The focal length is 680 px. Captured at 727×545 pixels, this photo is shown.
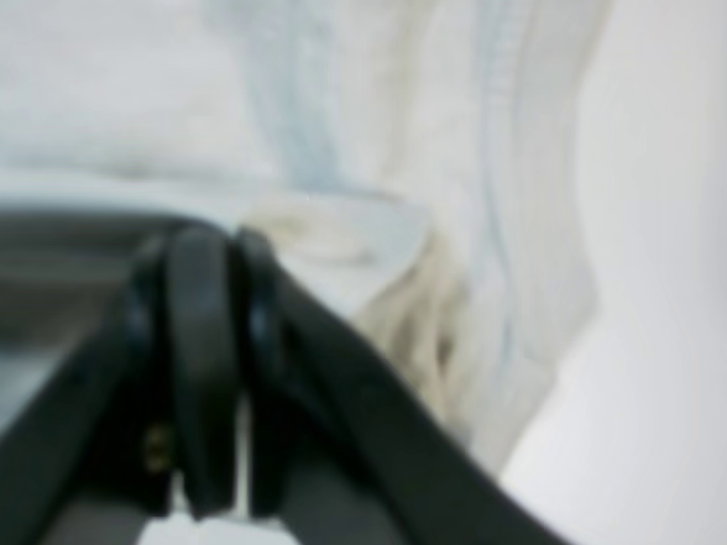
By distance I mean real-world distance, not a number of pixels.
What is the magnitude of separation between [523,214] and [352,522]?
143mm

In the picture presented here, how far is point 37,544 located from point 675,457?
8.18 inches

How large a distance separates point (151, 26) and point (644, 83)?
14.0 centimetres

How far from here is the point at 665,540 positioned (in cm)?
22.0

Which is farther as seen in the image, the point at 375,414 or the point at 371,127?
the point at 371,127

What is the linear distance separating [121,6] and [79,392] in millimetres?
129

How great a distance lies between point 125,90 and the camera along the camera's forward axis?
17.3 cm

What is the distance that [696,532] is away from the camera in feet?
0.733

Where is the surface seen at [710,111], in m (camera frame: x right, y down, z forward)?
(0.098, -0.046, 0.224)

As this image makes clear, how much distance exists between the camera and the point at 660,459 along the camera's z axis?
0.220 metres

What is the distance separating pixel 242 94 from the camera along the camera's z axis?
18.1 centimetres

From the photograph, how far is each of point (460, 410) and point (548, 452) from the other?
37 mm

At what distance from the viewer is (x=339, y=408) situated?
7.9 centimetres

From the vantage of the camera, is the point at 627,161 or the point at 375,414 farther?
the point at 627,161

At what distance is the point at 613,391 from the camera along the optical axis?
215mm

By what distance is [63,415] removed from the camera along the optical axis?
73 millimetres

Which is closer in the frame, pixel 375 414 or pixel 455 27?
pixel 375 414

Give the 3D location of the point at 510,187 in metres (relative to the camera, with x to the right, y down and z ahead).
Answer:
(0.039, -0.023, 0.202)

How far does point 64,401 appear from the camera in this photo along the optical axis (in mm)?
76

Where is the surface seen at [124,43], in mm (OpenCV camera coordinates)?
(-62, -60, 173)
